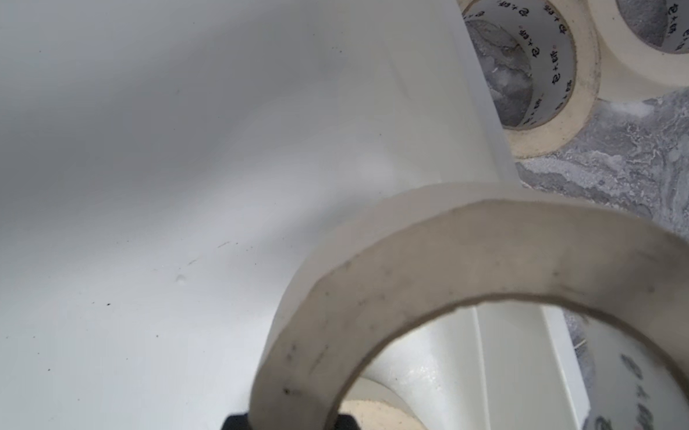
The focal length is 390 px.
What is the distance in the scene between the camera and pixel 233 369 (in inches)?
9.10

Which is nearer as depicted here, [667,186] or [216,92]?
[216,92]

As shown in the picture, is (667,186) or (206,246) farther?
(667,186)

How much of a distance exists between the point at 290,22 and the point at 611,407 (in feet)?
0.773

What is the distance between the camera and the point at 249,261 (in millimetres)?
236

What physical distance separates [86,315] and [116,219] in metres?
0.056

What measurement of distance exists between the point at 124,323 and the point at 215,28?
0.588 ft

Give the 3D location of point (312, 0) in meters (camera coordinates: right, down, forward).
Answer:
(-0.023, -0.128, 0.250)

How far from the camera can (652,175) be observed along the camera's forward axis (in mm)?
303

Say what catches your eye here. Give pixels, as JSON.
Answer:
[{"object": "cream art tape roll", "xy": [527, 279]}]

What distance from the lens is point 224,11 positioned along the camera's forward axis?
0.783ft

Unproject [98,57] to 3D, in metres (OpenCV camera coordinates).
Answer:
(-0.150, -0.090, 0.220)

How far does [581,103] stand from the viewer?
254mm

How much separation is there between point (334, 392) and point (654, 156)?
31.8 centimetres

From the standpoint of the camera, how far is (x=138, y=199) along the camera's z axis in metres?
0.222

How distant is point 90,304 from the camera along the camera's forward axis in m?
0.214

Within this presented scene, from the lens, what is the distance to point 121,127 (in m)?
0.222

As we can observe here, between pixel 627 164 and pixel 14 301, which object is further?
pixel 627 164
